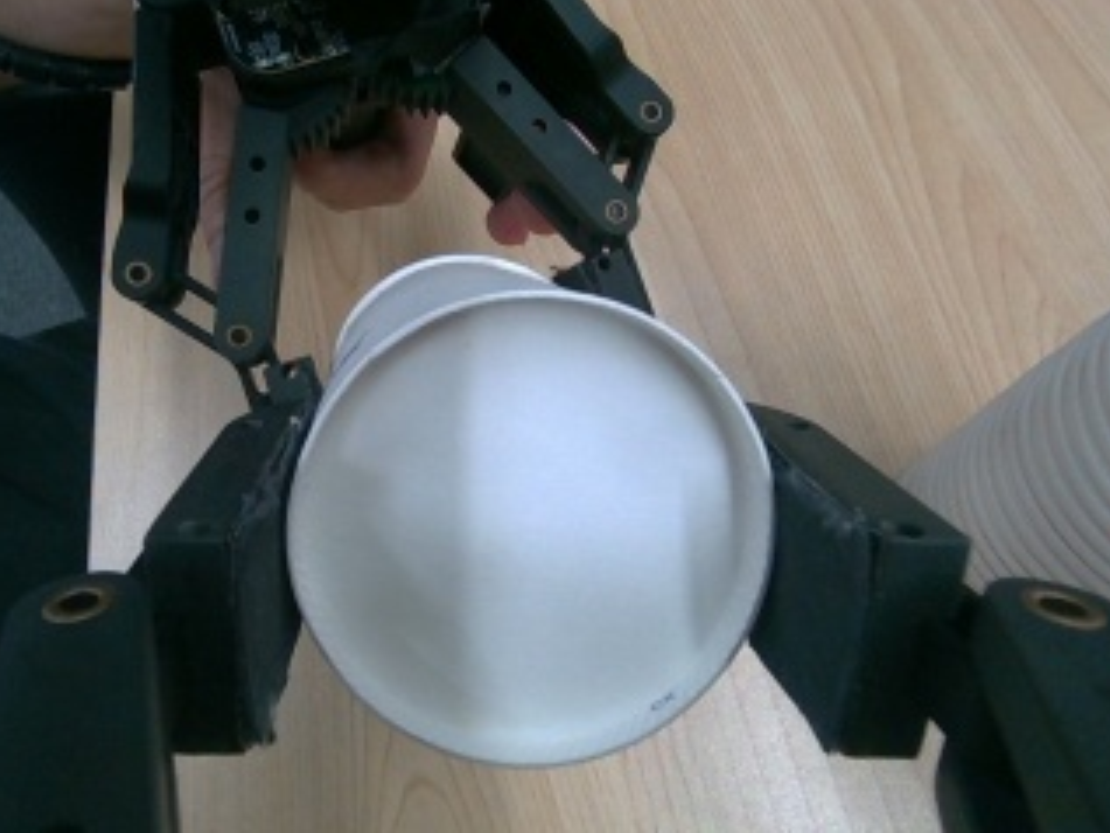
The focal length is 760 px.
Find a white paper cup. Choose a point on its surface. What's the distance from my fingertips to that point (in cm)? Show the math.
Where the fingertips would meet: pixel (506, 470), depth ~ 11.2 cm
White paper cup: pixel (533, 495), depth ~ 8.7 cm
Ahead = object depth - fingertip depth = 8.7 - 11.2 = -2.5 cm
Right of the fingertips ~ 0.1 cm
Down from the fingertips ~ 0.1 cm
Straight-line distance = sqrt(ahead**2 + right**2 + down**2) = sqrt((-2.5)**2 + 0.1**2 + 0.1**2) = 2.5 cm
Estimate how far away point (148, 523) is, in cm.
25.7
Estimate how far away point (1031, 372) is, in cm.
17.7
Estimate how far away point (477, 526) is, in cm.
8.8
